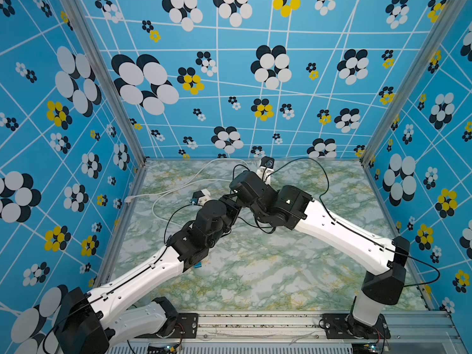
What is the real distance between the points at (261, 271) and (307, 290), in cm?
17.0
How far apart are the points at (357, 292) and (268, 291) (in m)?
0.310
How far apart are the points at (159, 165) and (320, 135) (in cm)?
83.0
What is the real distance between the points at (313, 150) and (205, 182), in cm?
59.2
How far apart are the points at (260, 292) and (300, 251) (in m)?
0.227
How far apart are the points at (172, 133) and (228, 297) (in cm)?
77.9
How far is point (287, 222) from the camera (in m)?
0.478
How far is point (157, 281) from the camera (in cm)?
49.2
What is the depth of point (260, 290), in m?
0.828
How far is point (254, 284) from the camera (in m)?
0.841
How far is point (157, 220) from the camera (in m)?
0.996
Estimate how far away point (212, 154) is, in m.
1.245
